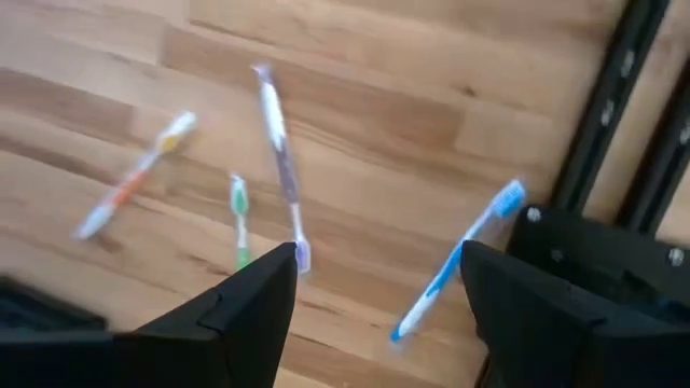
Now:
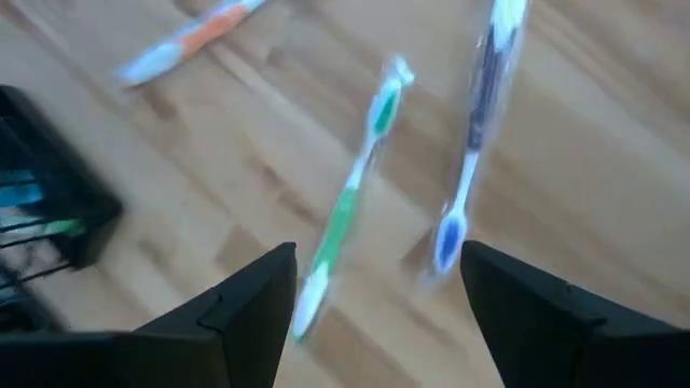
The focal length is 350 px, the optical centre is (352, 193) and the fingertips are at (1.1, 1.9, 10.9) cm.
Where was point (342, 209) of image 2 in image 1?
[242, 261]
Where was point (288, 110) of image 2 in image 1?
[189, 217]
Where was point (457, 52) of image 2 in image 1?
[265, 157]
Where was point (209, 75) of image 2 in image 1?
[134, 215]
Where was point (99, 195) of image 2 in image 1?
[86, 319]
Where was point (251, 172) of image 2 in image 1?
[183, 262]
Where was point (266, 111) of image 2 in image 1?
[177, 222]
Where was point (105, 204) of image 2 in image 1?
[92, 323]
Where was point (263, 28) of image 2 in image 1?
[158, 177]
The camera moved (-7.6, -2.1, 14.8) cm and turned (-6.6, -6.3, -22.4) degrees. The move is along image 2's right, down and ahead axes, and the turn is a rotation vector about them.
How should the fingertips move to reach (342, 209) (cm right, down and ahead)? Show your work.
In image 1: (242, 261)
Lens distortion: small
Corrected for the turn = (242, 261) rotated by (6.6, 6.3, 22.4) degrees = (274, 182)
Shift in x = 274 − 342 = -68 px
Pixels from centre = 274 − 352 = -78 px
Depth = (focal length × move right − pixels from centre × move ahead) / shift = (350 × (-7.6) − (-78) × 14.8) / (-68) = (-2660 − (-1154.4)) / (-68) = -1505.6 / (-68) = 22.1 cm
Right of the camera = (x − centre x) × depth / focal length = (342 − 352) × 22.1 / 350 = -0.6 cm
Down from the camera = (y − centre y) × depth / focal length = (209 − 193) × 22.1 / 350 = 1.0 cm
Offset = (right, down, depth) − fingertips = (-0.6, 1.0, 22.1) − (1.1, 1.9, 10.9) = (-1.7, -0.9, 11.2) cm
Would the fingertips close on that exact spot? no
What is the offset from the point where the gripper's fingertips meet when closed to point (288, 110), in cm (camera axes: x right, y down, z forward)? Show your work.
In image 1: (189, 217)
Lens distortion: small
Corrected for the turn = (189, 217) rotated by (6.6, 6.3, 22.4) degrees = (242, 123)
Shift in x = 242 − 288 = -46 px
Pixels from centre = 242 − 352 = -110 px
Depth = (focal length × move right − pixels from centre × move ahead) / shift = (350 × (-7.6) − (-110) × 14.8) / (-46) = (-2660 − (-1628)) / (-46) = -1032 / (-46) = 22.4 cm
Right of the camera = (x − centre x) × depth / focal length = (288 − 352) × 22.4 / 350 = -4.1 cm
Down from the camera = (y − centre y) × depth / focal length = (110 − 193) × 22.4 / 350 = -5.3 cm
Offset = (right, down, depth) − fingertips = (-4.1, -5.3, 22.4) − (1.1, 1.9, 10.9) = (-5.2, -7.2, 11.5) cm
Would the fingertips close on that exact spot? no
